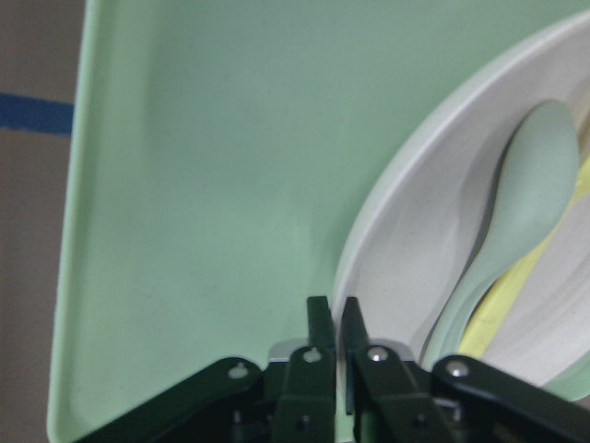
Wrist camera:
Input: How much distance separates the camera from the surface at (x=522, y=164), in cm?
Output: roughly 16.1 centimetres
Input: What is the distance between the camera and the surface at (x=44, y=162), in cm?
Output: roughly 13.2 centimetres
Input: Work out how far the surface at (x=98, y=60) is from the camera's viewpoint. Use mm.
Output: roughly 125 millimetres
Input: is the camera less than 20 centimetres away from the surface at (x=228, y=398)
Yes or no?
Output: yes
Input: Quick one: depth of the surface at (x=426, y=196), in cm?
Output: roughly 16.8 centimetres
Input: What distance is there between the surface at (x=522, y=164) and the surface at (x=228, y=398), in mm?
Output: roughly 132 millimetres
